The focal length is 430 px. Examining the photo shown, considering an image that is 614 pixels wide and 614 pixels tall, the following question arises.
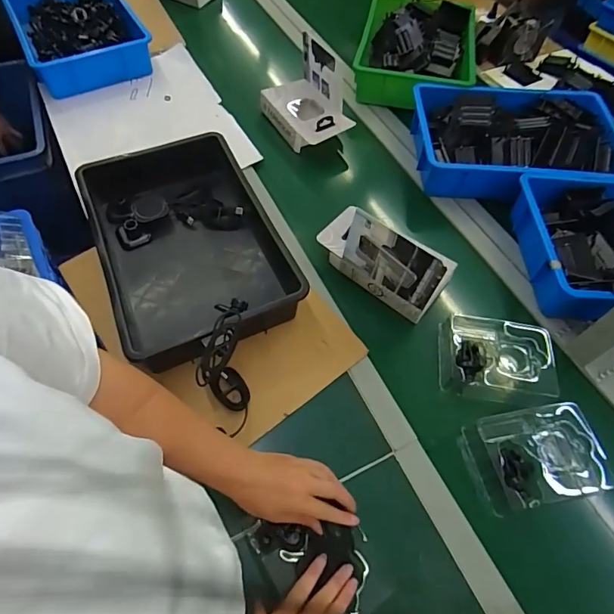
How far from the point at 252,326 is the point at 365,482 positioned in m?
0.262

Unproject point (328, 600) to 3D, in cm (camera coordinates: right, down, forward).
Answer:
(2.3, 32.0, 49.7)

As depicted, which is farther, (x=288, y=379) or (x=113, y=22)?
(x=113, y=22)

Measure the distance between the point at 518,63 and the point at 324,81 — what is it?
585mm

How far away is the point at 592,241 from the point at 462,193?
0.244m

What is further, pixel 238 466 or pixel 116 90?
pixel 116 90

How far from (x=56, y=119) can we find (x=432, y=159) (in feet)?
2.746

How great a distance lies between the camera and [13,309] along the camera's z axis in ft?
1.044

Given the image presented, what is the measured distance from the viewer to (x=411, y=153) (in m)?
0.965

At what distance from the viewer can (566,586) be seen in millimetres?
558

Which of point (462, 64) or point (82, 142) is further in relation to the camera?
point (462, 64)

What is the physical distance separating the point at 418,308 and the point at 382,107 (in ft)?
1.931

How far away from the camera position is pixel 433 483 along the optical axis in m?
0.612

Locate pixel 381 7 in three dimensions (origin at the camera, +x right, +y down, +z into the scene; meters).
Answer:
(0.219, -0.882, 1.224)

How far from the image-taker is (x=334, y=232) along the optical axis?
0.772 metres

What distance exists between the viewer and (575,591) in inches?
21.80

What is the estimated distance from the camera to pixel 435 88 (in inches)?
36.85

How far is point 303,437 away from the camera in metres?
0.630

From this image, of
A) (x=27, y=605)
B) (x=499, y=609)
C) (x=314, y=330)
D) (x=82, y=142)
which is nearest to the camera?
(x=27, y=605)

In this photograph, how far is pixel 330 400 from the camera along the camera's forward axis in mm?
663

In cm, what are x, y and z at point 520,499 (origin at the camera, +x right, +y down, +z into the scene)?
(27.5, 24.7, 58.3)

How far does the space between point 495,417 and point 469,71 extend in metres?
0.869

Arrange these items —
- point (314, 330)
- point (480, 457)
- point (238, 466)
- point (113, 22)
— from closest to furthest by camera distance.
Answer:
point (238, 466) < point (480, 457) < point (314, 330) < point (113, 22)
